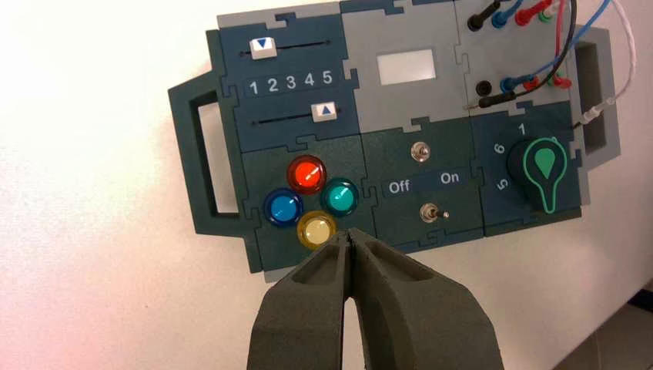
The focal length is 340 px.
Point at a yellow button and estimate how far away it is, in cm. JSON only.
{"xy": [316, 227], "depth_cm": 27.7}
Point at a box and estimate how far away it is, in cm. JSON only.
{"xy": [400, 154], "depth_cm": 29.1}
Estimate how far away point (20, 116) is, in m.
0.332
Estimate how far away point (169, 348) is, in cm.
36.3
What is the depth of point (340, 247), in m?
0.115
